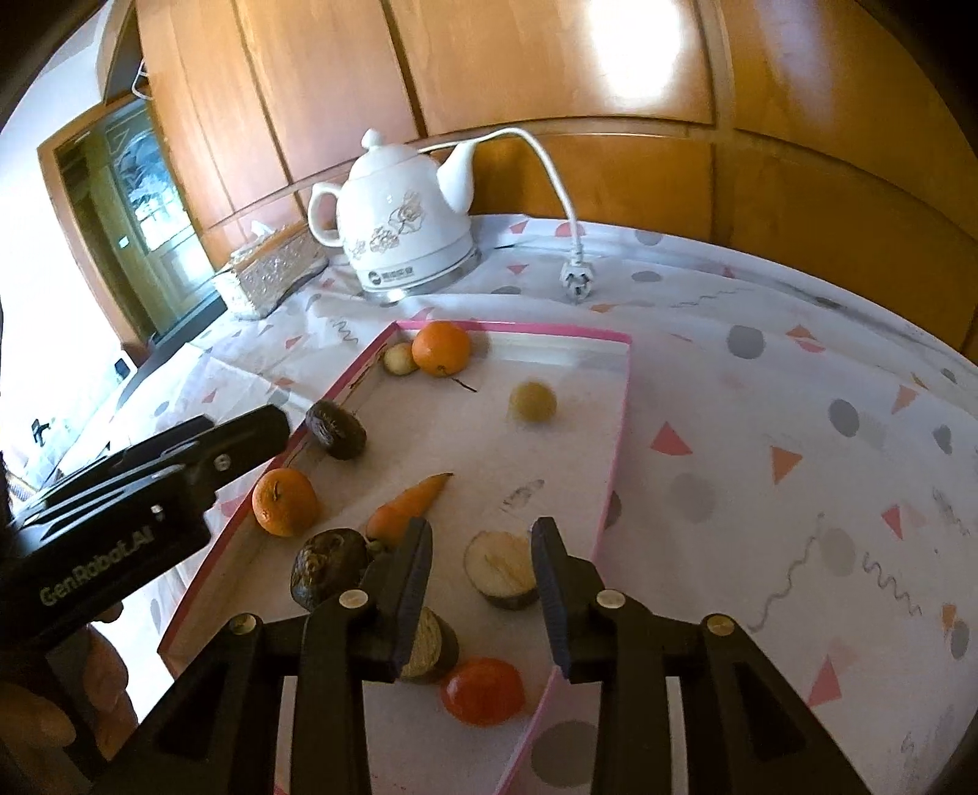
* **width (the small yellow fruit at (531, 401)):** 0.027 metres.
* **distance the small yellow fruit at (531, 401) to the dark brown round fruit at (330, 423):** 0.121 metres.
